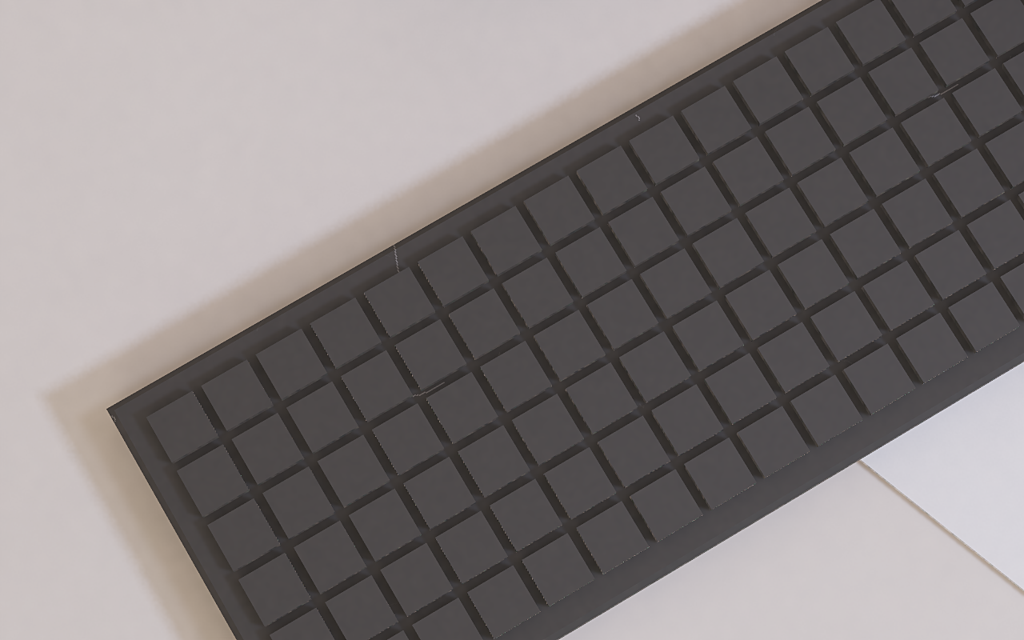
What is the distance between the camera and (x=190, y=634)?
0.698 meters

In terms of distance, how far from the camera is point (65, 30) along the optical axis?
735mm

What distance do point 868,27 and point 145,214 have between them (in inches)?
9.27

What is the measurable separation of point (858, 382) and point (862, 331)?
1.6cm

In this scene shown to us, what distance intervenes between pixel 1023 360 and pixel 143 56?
0.964 feet

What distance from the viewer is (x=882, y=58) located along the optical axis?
2.357 ft

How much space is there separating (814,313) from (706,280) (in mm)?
34

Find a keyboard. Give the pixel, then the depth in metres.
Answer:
(617, 343), 0.697 metres

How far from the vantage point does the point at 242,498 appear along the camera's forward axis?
0.690 m

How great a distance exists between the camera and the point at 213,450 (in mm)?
690

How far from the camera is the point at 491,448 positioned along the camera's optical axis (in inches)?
27.19

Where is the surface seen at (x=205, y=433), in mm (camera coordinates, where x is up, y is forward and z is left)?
(-34, 691, 93)

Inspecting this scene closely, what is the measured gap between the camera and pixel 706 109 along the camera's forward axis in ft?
2.335

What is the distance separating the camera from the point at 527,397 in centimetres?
69.4

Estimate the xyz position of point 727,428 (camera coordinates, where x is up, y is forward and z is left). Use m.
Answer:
(-0.033, 0.695, -0.066)
